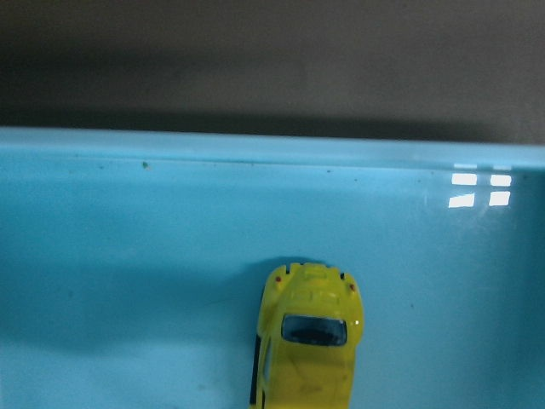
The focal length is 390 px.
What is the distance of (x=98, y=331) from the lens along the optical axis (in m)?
0.196

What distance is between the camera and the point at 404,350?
0.194 metres

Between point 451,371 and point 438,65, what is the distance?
148mm

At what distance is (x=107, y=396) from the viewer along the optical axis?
20.0 centimetres

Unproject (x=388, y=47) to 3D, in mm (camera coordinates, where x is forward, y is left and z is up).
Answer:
(179, -52, 71)

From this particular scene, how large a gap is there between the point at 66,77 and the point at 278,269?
133 millimetres

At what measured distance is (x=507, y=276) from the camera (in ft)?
0.623

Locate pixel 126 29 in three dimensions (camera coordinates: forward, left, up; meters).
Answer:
(0.179, 0.067, 0.079)

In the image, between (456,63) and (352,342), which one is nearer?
(352,342)

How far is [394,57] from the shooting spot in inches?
7.07

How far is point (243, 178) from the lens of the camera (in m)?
0.185

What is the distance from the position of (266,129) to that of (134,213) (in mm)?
75

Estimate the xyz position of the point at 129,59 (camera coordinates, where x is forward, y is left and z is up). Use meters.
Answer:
(0.180, 0.066, 0.066)

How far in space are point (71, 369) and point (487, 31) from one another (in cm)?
25.7

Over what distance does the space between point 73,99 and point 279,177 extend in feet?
0.337

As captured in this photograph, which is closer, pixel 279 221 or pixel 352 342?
pixel 352 342

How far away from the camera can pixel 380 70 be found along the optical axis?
0.180 m

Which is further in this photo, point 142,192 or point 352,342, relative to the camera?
point 142,192

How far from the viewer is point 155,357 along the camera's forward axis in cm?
19.7

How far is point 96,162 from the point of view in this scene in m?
0.185

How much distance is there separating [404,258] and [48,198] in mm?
172
